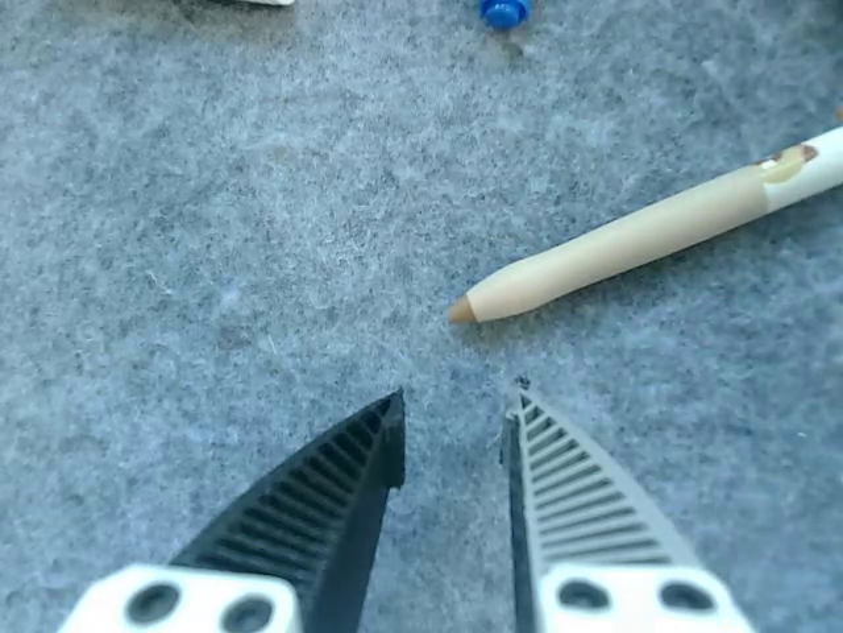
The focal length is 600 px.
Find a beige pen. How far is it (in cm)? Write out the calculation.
Pixel: (646, 238)
Edges: (641, 210), (661, 257)
Apparent size = √((661 − 641)² + (257 − 210)²) = 51 px
Actual size ≈ 1.3 cm
Depth = focal length × actual size ÷ apparent size = 600 × 1.3 ÷ 51 = 15.3 cm
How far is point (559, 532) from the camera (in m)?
0.09
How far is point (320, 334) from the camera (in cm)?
17.0
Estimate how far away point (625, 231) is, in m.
0.15
